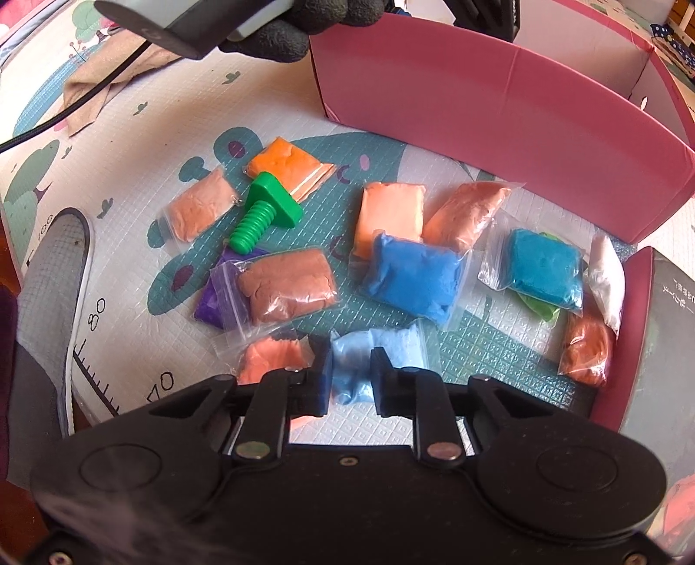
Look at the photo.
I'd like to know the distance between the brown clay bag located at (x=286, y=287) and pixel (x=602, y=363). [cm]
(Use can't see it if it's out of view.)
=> About 19.8 cm
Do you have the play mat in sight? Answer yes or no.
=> Yes
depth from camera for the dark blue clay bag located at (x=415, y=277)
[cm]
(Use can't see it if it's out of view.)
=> About 17.0 cm
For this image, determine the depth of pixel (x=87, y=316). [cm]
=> About 21.4 cm
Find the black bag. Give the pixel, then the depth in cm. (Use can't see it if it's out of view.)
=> can't see it
